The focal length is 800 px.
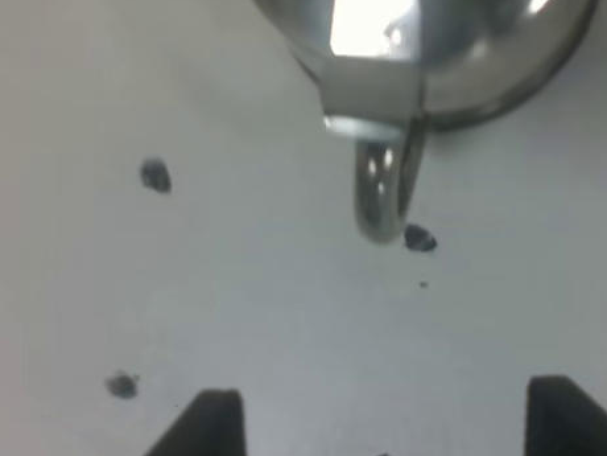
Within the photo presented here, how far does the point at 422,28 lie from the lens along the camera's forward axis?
0.488 feet

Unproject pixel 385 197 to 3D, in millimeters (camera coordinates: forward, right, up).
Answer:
(176, 18, 7)

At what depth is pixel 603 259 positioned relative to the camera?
23.4 cm

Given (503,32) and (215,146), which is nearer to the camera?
(503,32)

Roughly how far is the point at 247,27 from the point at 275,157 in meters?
0.042

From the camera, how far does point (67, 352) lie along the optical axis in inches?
10.86

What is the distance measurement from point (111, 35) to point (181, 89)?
0.029 m

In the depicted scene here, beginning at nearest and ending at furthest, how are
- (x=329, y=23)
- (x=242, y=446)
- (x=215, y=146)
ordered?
(x=242, y=446) < (x=329, y=23) < (x=215, y=146)

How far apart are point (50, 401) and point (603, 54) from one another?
209 mm

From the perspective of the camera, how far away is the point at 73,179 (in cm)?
27.0

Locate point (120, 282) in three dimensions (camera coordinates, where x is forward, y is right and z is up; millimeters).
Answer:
(269, -60, -18)

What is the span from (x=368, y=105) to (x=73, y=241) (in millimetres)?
150

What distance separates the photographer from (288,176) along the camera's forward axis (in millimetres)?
253

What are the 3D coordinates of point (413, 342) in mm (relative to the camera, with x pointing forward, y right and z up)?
(248, 34, -36)

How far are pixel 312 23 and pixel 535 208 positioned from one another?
11.2 cm

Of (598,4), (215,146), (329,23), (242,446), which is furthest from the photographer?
(215,146)

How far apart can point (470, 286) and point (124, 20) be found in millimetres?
138

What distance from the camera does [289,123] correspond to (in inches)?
9.92

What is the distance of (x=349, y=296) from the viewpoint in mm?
252

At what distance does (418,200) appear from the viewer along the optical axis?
24.4cm

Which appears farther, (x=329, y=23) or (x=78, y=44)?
(x=78, y=44)

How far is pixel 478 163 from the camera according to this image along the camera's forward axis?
0.240 metres

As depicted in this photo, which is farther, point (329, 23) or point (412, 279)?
point (412, 279)
